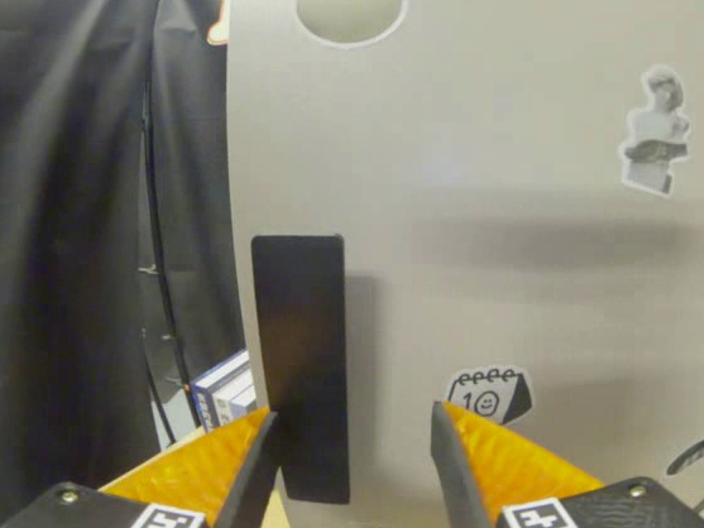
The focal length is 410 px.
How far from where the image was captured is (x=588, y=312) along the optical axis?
0.130 metres

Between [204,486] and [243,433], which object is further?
[243,433]

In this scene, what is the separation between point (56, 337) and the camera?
1.963 feet

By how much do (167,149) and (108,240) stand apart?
0.777ft

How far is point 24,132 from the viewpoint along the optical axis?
0.502 m

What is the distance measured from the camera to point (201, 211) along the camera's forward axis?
0.761 m

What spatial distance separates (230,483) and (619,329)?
14.2 centimetres

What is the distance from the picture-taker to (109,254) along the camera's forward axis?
2.317ft

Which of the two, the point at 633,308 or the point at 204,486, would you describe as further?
the point at 633,308

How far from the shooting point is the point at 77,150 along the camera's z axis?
0.608 meters

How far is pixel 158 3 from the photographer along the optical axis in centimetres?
67.4

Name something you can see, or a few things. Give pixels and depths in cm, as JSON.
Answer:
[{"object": "white sticker-covered cabinet door", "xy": [555, 220], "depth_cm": 12.5}]

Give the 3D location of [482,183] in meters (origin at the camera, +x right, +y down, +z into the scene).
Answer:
(0.042, -0.029, 0.126)

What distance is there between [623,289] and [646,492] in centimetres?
8.5

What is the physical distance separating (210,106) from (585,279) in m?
0.748

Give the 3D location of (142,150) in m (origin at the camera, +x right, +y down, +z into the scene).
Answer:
(-0.437, -0.265, 0.752)

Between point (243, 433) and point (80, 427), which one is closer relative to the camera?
point (243, 433)

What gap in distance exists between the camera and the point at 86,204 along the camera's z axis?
0.647m
